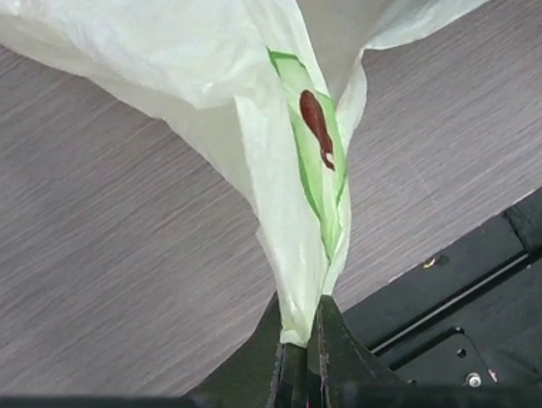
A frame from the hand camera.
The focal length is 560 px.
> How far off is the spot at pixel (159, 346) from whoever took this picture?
15.1 in
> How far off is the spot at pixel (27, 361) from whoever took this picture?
15.3 in
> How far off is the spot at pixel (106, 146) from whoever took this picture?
14.9 in
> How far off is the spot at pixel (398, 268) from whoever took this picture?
14.7 in
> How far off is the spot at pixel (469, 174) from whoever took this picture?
14.5 in
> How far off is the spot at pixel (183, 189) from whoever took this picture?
14.9 in
